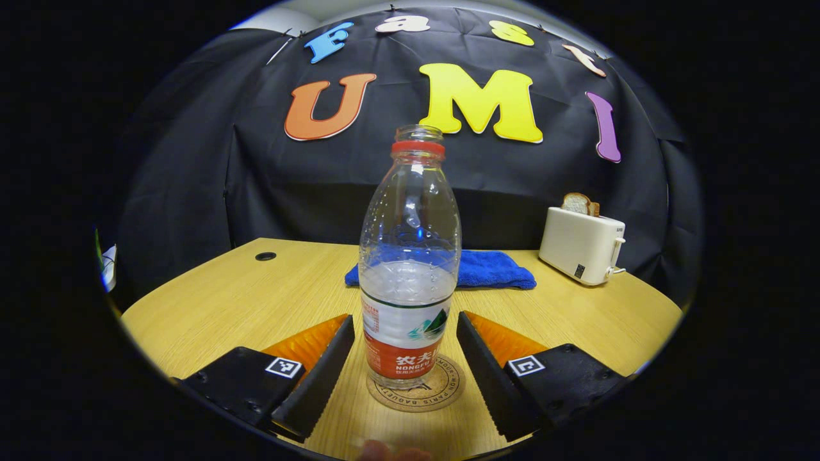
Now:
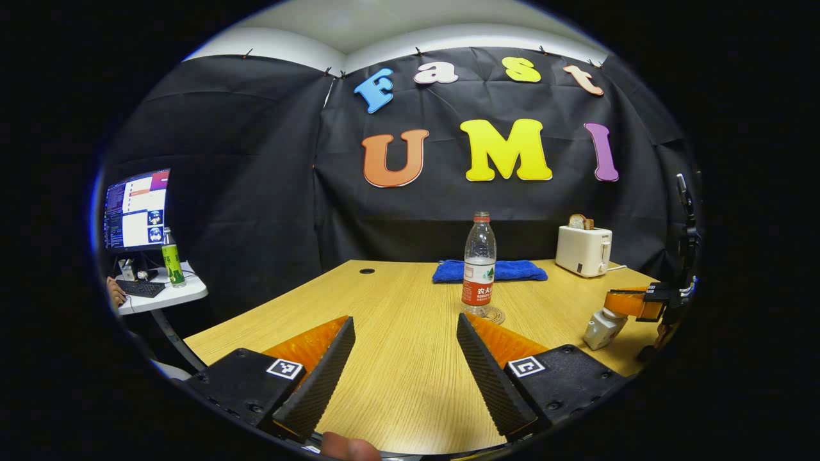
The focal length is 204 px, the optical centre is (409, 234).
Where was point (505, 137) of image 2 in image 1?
[480, 85]
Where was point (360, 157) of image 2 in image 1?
[285, 108]
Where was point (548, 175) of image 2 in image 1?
[537, 137]
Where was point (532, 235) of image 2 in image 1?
[508, 217]
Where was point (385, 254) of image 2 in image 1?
[303, 231]
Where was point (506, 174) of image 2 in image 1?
[478, 128]
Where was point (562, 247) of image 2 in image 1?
[552, 238]
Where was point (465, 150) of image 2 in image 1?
[422, 94]
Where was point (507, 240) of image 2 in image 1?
[474, 220]
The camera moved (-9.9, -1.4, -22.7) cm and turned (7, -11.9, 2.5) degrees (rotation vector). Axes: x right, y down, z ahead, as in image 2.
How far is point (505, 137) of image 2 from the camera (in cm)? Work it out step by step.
Match in image 1: (480, 85)
Lens distortion: too large to triangulate
Depth by eye ≈ 61.7 cm
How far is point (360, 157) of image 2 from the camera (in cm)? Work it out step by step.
Match in image 1: (285, 108)
Lens distortion: too large to triangulate
Depth by eye ≈ 79.6 cm
